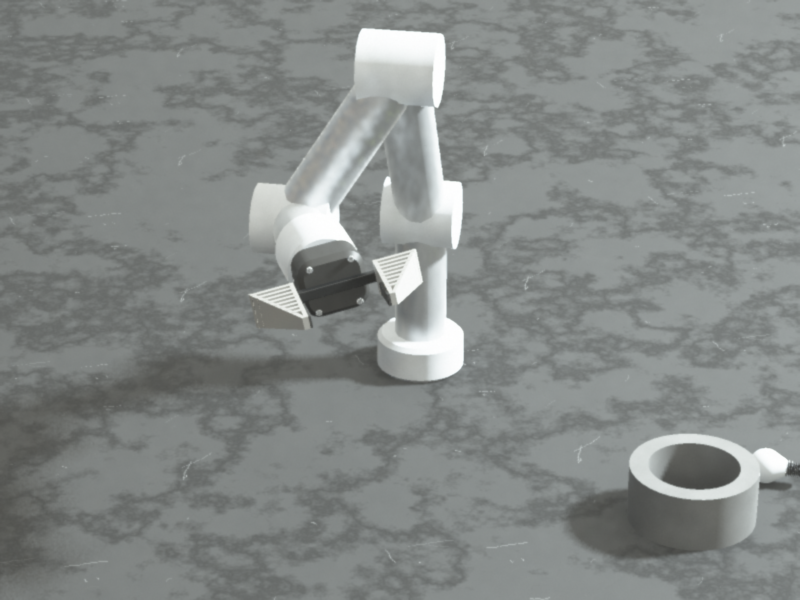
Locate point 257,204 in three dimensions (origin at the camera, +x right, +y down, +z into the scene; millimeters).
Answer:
(-120, -80, 2009)

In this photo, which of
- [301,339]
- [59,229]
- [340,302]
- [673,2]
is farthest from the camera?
[673,2]

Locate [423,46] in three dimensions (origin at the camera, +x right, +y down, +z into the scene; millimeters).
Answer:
(19, -206, 1943)

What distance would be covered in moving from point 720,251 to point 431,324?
406 millimetres

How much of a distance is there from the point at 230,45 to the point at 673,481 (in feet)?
3.814

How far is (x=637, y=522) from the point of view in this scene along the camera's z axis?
6.424 ft

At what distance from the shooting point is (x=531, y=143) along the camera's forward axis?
8.858 ft

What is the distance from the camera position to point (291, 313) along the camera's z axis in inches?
72.07

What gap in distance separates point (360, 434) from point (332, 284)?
10.39 inches

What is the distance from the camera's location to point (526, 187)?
2.589 m

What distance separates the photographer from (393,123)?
1980 millimetres

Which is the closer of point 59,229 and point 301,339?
point 301,339

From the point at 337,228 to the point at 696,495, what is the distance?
0.360m

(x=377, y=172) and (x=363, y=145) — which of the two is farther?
(x=377, y=172)

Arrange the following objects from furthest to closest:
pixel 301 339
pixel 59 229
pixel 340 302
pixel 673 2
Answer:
pixel 673 2 > pixel 59 229 > pixel 301 339 > pixel 340 302

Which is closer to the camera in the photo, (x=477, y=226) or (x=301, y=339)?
(x=301, y=339)

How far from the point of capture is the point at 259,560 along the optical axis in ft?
6.302

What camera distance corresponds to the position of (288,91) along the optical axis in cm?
284.0

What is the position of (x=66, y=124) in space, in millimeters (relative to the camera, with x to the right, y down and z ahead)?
(-383, -201, 2745)

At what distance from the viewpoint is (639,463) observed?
196.6 cm

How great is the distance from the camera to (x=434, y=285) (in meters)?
2.165

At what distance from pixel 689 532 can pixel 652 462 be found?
80 mm

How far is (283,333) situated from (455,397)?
0.204 metres
